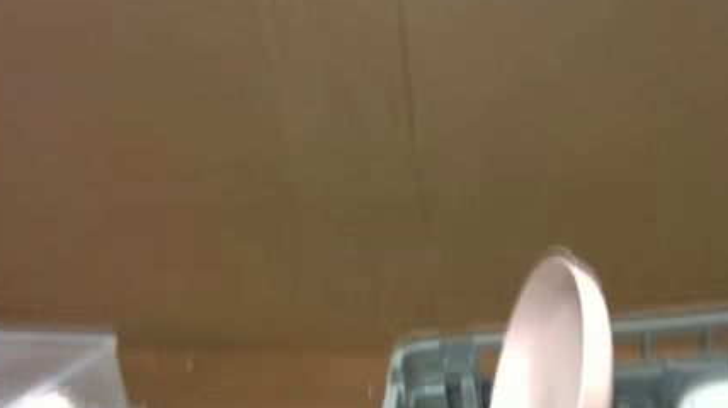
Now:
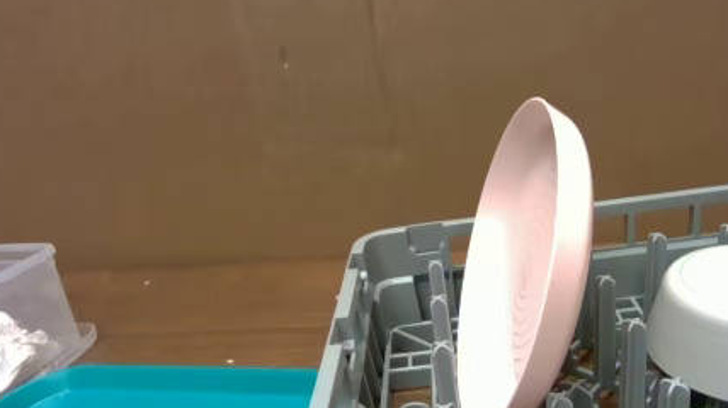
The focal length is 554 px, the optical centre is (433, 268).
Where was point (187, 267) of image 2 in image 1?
[227, 350]
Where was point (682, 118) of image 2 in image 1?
[696, 237]
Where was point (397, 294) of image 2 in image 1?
[429, 400]
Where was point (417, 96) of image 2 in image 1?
[451, 207]
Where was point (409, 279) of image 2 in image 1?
[441, 389]
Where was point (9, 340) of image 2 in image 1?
out of view
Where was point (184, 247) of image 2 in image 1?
[226, 331]
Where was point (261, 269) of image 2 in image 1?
[296, 356]
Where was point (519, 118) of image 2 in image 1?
[548, 266]
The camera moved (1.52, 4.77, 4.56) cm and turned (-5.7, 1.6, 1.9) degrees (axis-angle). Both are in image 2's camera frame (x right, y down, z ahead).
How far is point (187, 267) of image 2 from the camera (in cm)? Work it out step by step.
Same point in image 1: (227, 350)
Lens distortion: small
Without the rotation = (227, 350) rotated by (5.7, -1.6, -1.9) degrees = (213, 302)
Shift in y = 302 - 267 = 35 px
Pixels from centre = 302 - 268 = 34 px
Depth = (focal length * move down - pixels from centre * move ahead) / shift = (554 * 4.77 - 34 * 4.56) / 35 = (2642.58 - 155.04) / 35 = 2487.54 / 35 = 71.1 cm
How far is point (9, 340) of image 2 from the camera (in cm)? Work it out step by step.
Same point in image 1: out of view, so can't triangulate
Depth by eye: about 49.2 cm
